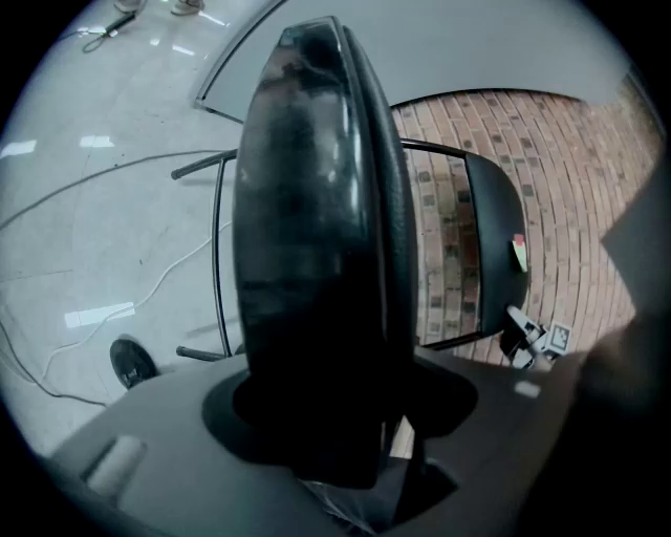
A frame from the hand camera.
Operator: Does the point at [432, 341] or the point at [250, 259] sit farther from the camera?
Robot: point at [432, 341]
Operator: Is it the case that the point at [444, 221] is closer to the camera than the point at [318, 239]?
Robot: no
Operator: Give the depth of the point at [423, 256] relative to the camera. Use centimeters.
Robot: 45.4
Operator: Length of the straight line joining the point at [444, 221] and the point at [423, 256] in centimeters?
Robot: 12.3
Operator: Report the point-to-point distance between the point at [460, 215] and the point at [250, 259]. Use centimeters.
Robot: 53.2
